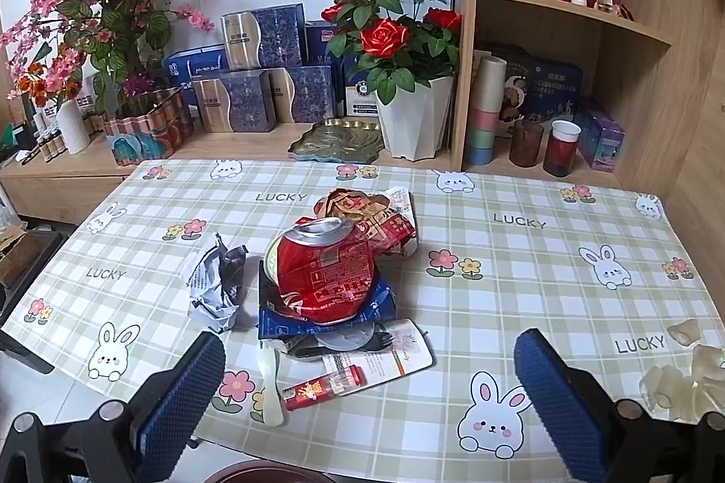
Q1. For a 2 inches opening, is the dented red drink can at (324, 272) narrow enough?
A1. no

